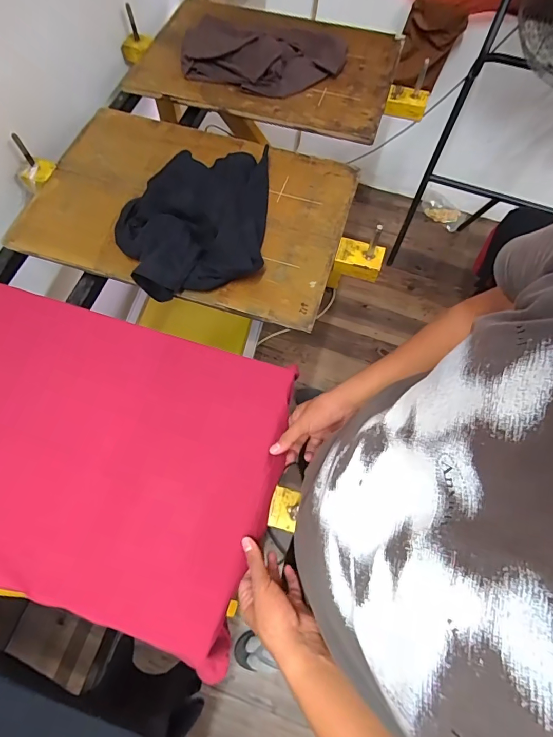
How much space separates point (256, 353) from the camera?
5.055ft

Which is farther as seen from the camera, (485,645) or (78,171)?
(78,171)

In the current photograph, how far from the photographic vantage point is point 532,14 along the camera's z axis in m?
1.104

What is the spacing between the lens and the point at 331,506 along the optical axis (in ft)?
1.246

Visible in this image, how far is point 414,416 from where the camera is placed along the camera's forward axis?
1.067 feet

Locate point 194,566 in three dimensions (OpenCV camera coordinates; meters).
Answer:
(-0.116, 0.280, 0.557)

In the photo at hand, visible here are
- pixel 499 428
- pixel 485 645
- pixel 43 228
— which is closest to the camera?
pixel 485 645

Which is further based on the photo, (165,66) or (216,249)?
(165,66)

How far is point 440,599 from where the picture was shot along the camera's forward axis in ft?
0.781

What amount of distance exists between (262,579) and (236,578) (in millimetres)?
78

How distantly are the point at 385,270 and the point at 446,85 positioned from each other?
2.284ft

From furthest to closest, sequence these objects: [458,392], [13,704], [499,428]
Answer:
[13,704], [458,392], [499,428]

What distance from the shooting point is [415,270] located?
1.746 m

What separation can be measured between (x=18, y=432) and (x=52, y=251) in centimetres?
33.4

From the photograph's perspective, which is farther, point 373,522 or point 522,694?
point 373,522

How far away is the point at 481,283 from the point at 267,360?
812mm

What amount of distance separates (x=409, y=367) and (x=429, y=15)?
1365mm

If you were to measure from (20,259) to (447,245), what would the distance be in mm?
1687

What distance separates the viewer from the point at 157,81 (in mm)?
879

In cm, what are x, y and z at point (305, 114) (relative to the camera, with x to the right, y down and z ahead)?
(6.4, -56.8, 85.9)

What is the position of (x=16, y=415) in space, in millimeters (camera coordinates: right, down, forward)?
(-426, 77, 637)

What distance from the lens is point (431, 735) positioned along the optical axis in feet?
0.695

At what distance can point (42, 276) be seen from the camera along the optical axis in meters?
1.039
